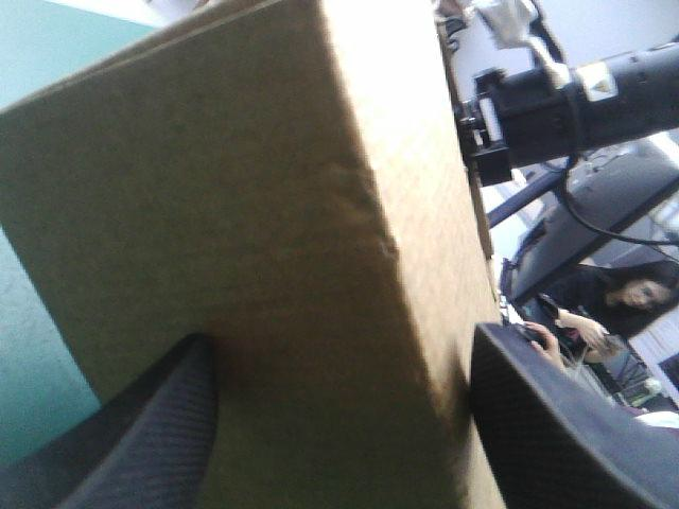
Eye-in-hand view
Q: Depth of the point at (367, 417) from the viewer?
1: 111 millimeters
2: 34 millimeters
3: 62 millimeters
A: 1
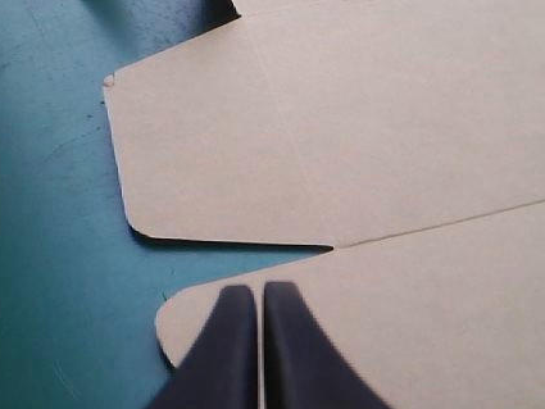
Q: Depth of the point at (511, 300) from the viewer?
1: 71 millimeters
2: 116 millimeters
3: 190 millimeters
4: 310 millimeters
A: 4
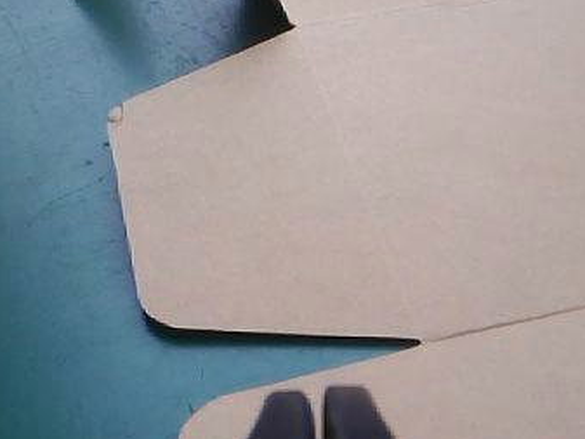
Q: Depth of the point at (7, 150) from the viewer?
1: 611 millimeters
2: 400 millimeters
3: 261 millimeters
4: 935 millimeters
A: 2
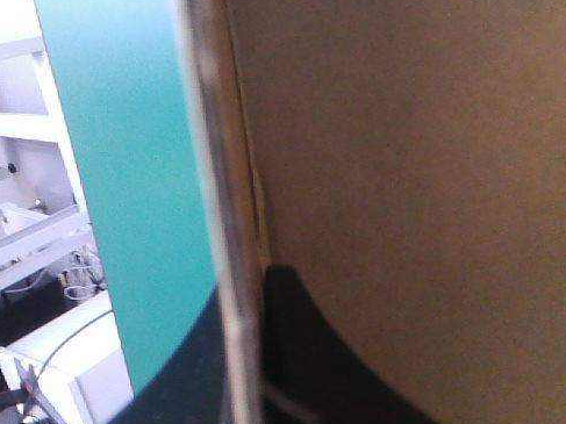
Q: Depth of the point at (47, 126) from the viewer?
1: 4273 millimeters
2: 20334 millimeters
3: 9321 millimeters
4: 1958 millimeters
A: 4
